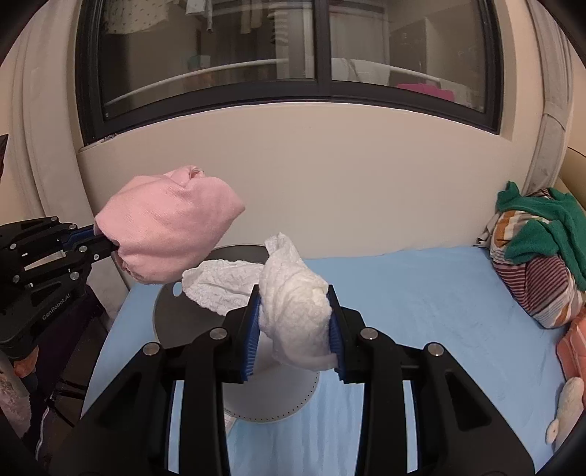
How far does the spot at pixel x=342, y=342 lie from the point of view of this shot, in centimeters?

Maybe 7.4 cm.

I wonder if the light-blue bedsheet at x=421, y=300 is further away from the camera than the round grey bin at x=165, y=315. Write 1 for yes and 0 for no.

1

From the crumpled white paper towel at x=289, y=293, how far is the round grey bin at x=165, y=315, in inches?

Around 10.2 in.

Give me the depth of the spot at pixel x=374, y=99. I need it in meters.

About 0.565 m.

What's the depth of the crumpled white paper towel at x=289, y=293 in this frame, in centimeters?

10.7 cm.

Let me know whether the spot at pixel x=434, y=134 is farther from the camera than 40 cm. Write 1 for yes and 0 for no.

1

